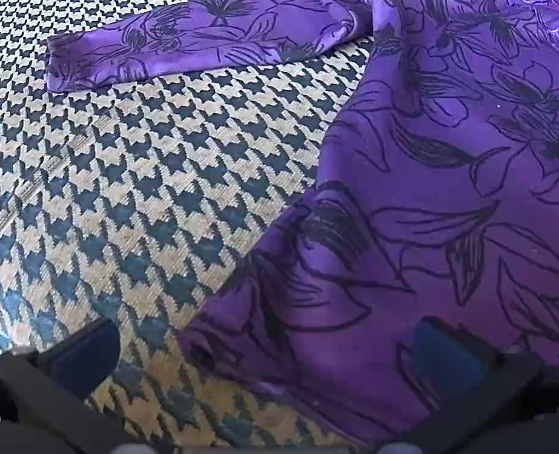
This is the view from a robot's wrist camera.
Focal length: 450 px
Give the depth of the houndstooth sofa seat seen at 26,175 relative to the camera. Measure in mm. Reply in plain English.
The depth of the houndstooth sofa seat seen at 26,175 is 229 mm.
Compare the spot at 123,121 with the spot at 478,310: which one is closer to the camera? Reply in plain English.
Looking at the spot at 123,121 and the spot at 478,310, the camera sits closer to the spot at 478,310.
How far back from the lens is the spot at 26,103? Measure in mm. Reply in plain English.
Looking through the camera, the spot at 26,103 is about 280 mm away.
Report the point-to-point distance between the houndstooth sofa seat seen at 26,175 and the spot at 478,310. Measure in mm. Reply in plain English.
The houndstooth sofa seat seen at 26,175 and the spot at 478,310 sit about 242 mm from each other.
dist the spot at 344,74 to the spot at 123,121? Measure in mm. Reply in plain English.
The spot at 123,121 lies at a distance from the spot at 344,74 of about 153 mm.
